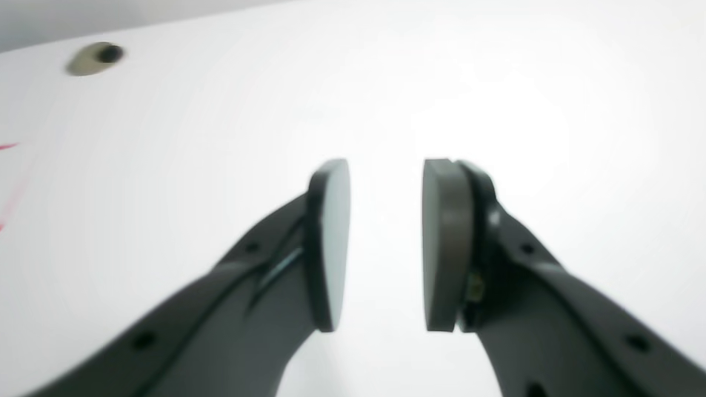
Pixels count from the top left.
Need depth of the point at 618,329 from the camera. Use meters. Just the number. 0.059
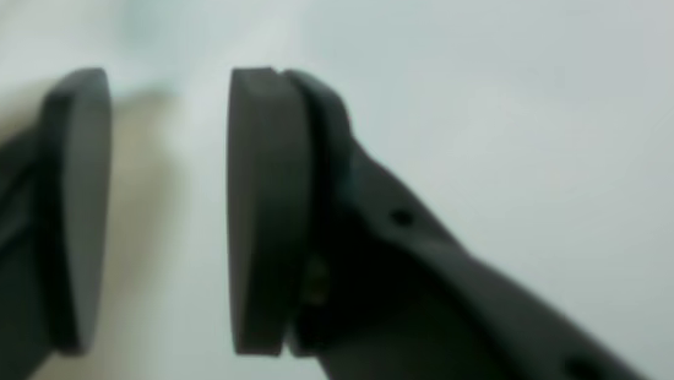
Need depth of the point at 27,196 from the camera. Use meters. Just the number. 0.084
